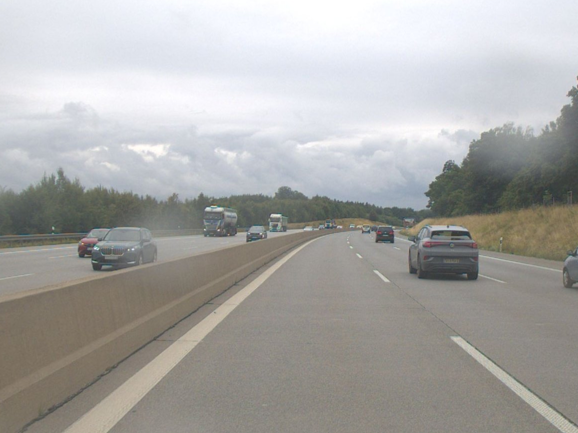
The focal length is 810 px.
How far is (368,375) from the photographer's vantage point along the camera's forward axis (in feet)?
27.4

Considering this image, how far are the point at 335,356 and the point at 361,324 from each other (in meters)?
3.27

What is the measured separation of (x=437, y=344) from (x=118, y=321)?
4157 millimetres

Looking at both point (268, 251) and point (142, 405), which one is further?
point (268, 251)

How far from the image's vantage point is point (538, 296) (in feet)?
60.1

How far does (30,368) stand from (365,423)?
8.70ft

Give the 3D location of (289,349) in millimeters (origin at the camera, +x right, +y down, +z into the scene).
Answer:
(1, 1574, 10000)

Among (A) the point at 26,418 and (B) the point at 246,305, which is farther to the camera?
(B) the point at 246,305

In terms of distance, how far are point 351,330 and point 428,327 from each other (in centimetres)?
136

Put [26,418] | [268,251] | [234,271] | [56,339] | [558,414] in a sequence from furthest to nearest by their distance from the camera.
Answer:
[268,251] > [234,271] > [56,339] > [558,414] > [26,418]

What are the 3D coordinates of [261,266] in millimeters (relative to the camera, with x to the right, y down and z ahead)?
(-973, 1727, 29160)

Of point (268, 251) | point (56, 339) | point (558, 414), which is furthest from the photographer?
point (268, 251)

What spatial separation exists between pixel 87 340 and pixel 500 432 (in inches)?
161

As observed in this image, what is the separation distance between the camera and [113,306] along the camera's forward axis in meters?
9.07

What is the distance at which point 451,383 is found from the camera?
8.02m

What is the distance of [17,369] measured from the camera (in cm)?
612

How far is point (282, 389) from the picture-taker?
7530 millimetres

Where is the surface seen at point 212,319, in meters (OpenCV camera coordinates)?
(-1.23, 1.60, 13.23)

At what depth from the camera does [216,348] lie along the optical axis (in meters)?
10.1

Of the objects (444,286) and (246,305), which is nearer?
(246,305)

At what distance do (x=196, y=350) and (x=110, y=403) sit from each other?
9.75 feet

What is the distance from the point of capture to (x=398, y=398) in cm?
725

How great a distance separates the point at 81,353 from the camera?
7.73 m
